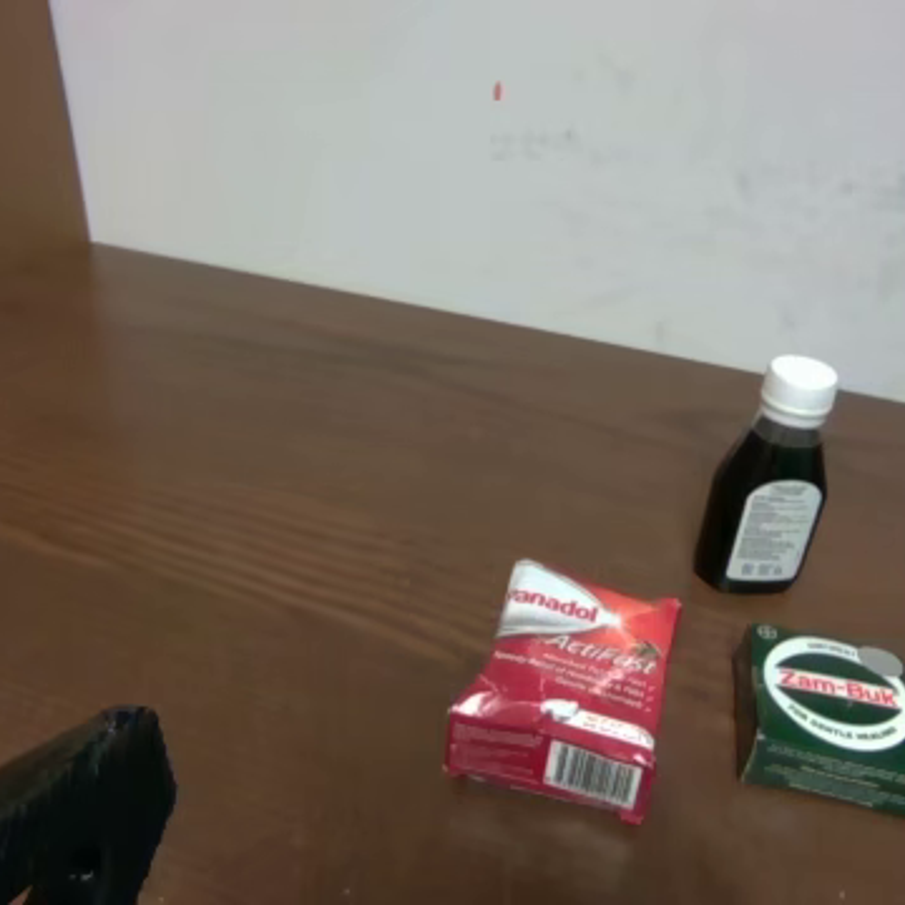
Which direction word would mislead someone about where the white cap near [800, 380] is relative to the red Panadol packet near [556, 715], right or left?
left
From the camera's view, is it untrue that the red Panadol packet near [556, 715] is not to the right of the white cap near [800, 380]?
no
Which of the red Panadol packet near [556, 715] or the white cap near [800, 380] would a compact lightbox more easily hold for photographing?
the white cap
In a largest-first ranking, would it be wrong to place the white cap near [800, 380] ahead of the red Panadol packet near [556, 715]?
yes
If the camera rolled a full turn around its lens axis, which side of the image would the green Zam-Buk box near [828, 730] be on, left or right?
right
